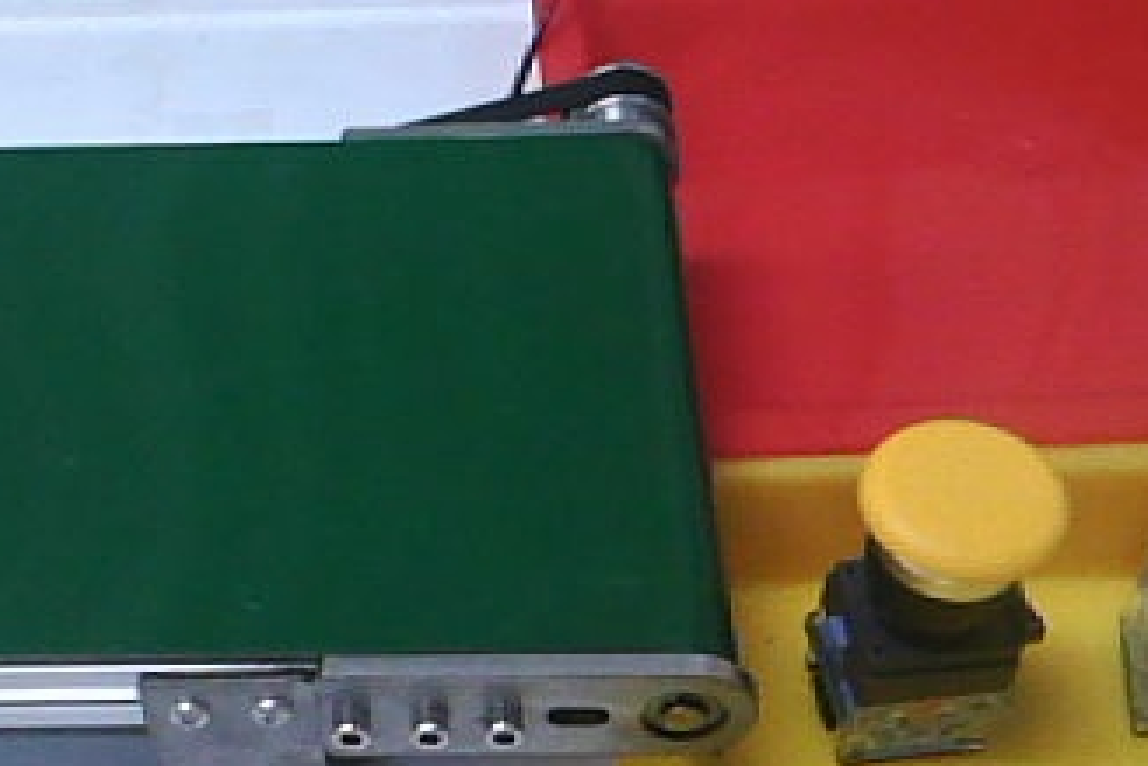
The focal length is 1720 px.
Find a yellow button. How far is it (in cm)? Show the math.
Position in the image: (960, 501)
Opposite edges: (903, 430), (1023, 576)
Size in the image = √((1023 - 903)² + (576 - 430)²) = 189 px
Physical size ≈ 3.6 cm
Depth = focal length × physical size / size in the image = 1720 × 3.6 / 189 = 32.8 cm
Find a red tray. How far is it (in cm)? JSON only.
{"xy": [1093, 134], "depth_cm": 49.8}
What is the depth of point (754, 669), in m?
0.392
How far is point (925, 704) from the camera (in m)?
0.359
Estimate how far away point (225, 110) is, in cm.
52.2
